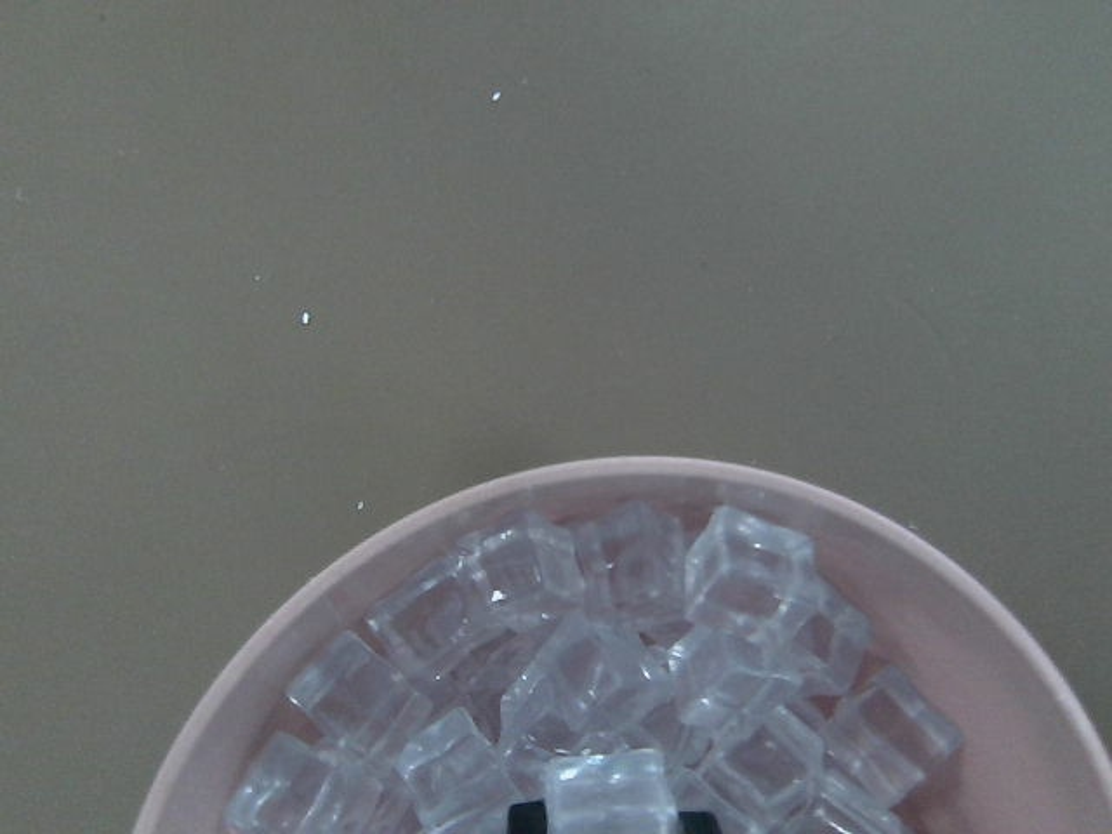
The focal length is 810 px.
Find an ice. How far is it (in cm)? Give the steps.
Location: (615, 794)
Opposite edges: (544, 792), (669, 792)
Size in pixels = 669 - 544 = 125 px
Real size ~ 2.5 cm
Distance from the camera = focal length * real size / size in pixels = 810 * 2.5 / 125 = 16.2 cm
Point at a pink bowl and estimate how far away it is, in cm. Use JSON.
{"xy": [1032, 774], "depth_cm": 17.4}
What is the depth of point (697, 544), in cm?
18.3
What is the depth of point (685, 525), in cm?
18.4
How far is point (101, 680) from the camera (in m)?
0.24
